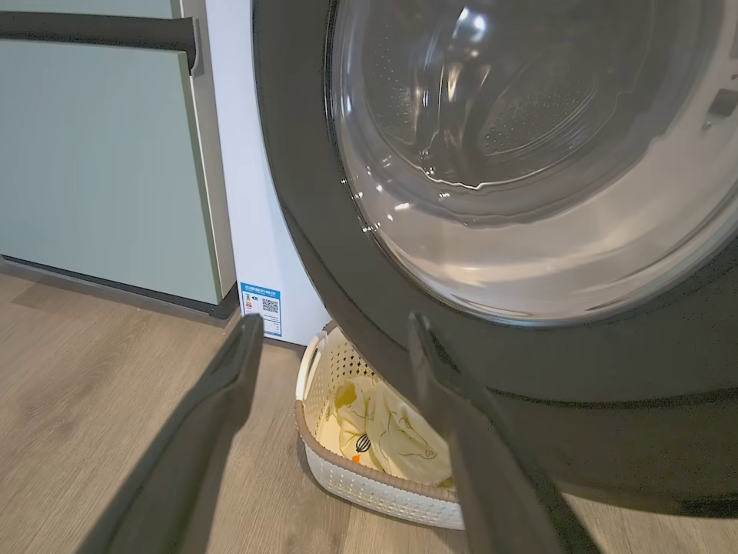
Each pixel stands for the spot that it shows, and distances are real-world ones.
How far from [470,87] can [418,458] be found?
1.333 ft

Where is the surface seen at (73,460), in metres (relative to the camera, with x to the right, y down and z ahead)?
(-0.415, 0.260, 0.491)

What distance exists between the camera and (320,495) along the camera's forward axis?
48.8cm

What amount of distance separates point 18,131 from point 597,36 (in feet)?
2.27

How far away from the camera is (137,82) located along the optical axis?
0.40 m

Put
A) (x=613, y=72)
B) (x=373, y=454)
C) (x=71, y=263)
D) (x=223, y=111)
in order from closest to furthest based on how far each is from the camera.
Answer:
1. (x=613, y=72)
2. (x=223, y=111)
3. (x=373, y=454)
4. (x=71, y=263)

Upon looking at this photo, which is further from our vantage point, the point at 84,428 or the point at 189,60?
the point at 84,428

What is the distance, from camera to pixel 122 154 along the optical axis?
45.9 cm

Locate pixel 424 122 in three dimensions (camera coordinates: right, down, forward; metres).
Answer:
(0.058, -0.162, 0.402)

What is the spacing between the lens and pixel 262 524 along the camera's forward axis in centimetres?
45.3

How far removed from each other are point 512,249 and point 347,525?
0.39 m

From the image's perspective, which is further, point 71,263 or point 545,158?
point 71,263

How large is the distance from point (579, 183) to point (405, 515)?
0.42 meters

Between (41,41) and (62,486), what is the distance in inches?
22.15

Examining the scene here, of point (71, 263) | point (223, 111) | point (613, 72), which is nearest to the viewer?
point (613, 72)

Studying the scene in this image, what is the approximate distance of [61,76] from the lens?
1.321ft

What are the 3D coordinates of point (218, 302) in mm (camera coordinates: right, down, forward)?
(-252, 44, 616)

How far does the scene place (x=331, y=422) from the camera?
1.747 ft

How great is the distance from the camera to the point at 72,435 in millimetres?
515

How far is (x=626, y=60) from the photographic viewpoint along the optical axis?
1.096 feet

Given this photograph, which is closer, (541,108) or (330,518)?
(541,108)

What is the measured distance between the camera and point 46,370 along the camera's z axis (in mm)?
586

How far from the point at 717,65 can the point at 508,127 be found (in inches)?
6.74
